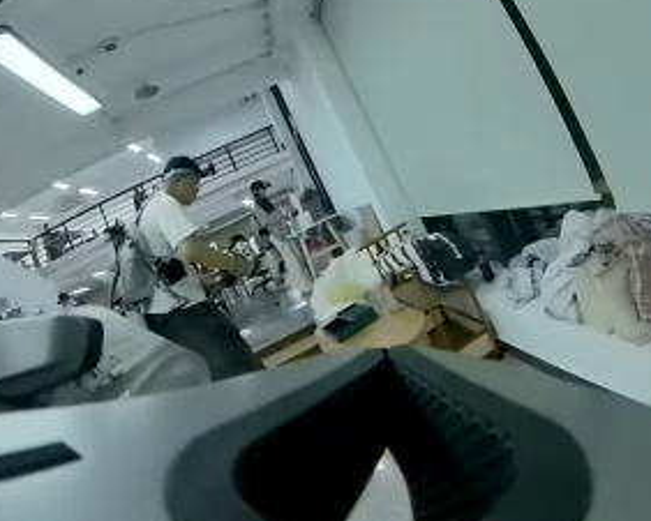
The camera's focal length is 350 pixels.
> I'd like to know the distance between the point at (638, 49) and the point at (603, 192). I need it in m.
0.47
> 5m — is the point at (308, 63) closer than that to the camera?
yes
> From the camera, how far is the point at (638, 49)? I need it in m.
0.51
> Can you tell me whether the point at (603, 192) or the point at (509, 342) is closer to the camera?
point at (603, 192)
> Please report the distance between the lens and the point at (642, 171). I need it in m.
0.68
> Please determine how far apart the point at (509, 342) and the point at (356, 270) are. I need it in m.
1.68
